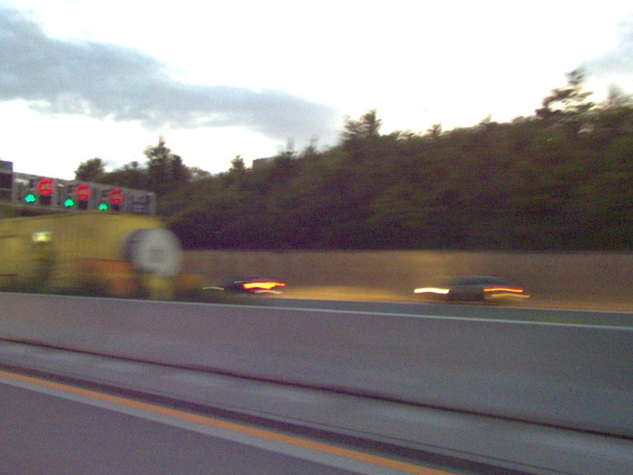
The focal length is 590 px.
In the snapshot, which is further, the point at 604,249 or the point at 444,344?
the point at 604,249

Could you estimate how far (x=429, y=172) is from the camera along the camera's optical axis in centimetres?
4383

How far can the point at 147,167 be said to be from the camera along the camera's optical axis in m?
66.0

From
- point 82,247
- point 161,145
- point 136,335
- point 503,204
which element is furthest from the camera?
point 161,145

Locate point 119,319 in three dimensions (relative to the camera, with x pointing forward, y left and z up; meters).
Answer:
(8.41, 2.91, -1.19)

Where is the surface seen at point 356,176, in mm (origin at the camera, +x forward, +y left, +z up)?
(46594, -2845, 4495)

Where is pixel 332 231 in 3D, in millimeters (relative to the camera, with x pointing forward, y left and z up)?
(43765, -1003, 433)

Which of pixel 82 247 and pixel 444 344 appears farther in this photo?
pixel 82 247

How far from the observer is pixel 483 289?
3050cm

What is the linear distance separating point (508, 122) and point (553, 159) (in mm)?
8875

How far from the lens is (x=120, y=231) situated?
17299 mm

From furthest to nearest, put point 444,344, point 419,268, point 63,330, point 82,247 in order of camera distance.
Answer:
point 419,268 > point 82,247 > point 63,330 > point 444,344

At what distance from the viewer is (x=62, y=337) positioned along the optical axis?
893 cm

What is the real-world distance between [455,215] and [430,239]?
7.09ft

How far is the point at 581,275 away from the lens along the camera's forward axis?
1269 inches

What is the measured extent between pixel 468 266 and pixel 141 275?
23.5 m

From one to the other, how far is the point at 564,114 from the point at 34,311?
4344 centimetres

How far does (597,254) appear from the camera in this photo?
104 feet

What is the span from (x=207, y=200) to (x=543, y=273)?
29.6 m

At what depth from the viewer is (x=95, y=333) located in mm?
8608

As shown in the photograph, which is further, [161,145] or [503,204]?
[161,145]

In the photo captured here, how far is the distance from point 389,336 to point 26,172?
43918mm

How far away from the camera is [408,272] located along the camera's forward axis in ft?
122
